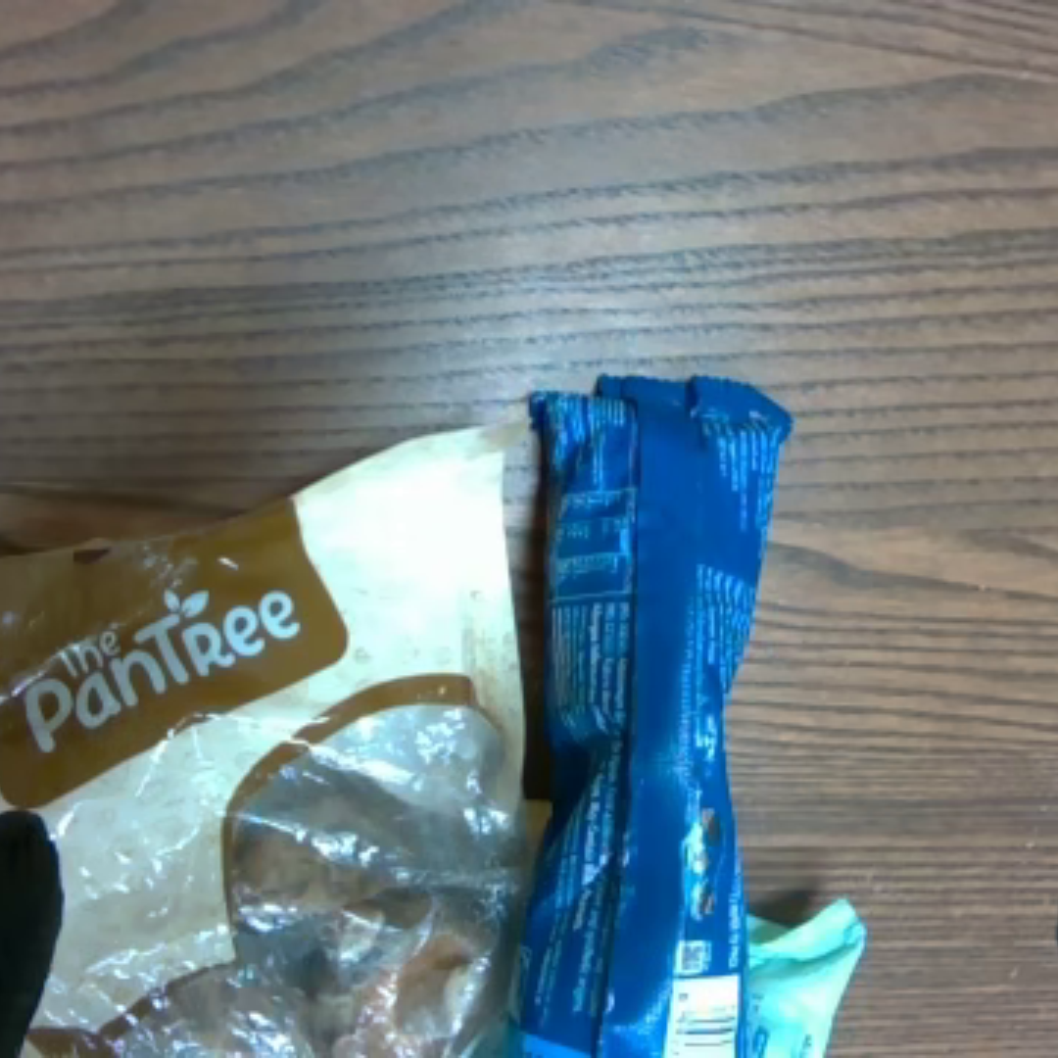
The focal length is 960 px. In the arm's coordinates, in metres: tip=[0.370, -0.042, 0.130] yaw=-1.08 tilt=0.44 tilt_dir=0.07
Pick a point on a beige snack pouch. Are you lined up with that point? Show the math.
Beige snack pouch: at (227, 692)
Where the gripper would land: (443, 663)
Offset right in the image ≈ -0.043 m
Offset up in the image ≈ -0.003 m
Image right, in the arm's axes = (cos(yaw), sin(yaw)) = (cos(-1.08), sin(-1.08)) = (0.471, -0.882)
Image up, in the arm's axes = (-sin(yaw), cos(yaw)) = (0.882, 0.471)
Move = offset right × image right + offset up × image up = -0.043 × (0.471, -0.882) + (-0.003) × (0.882, 0.471) = (-0.023, 0.037) m
New position = tip + move = (0.370, -0.042) + (-0.023, 0.037) = (0.347, -0.005) m
Length of the move = √((-0.023)² + 0.037²) = 0.044 m
Lined up (within 0.02 m)? 0.044 ≥ 0.02, so no
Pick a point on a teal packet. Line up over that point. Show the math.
Teal packet: at (800, 959)
Where the gripper would land: (443, 663)
Offset right in the image ≈ 0.090 m
Offset up in the image ≈ -0.078 m
Image right, in the arm's axes = (cos(yaw), sin(yaw)) = (cos(-1.08), sin(-1.08)) = (0.471, -0.882)
Image up, in the arm's axes = (-sin(yaw), cos(yaw)) = (0.882, 0.471)
Move = offset right × image right + offset up × image up = 0.090 × (0.471, -0.882) + (-0.078) × (0.882, 0.471) = (-0.026, -0.116) m
New position = tip + move = (0.370, -0.042) + (-0.026, -0.116) = (0.344, -0.158) m
Length of the move = √((-0.026)² + (-0.116)²) = 0.119 m
Lined up before moving (within 0.02 m)? 0.119 ≥ 0.02, so no
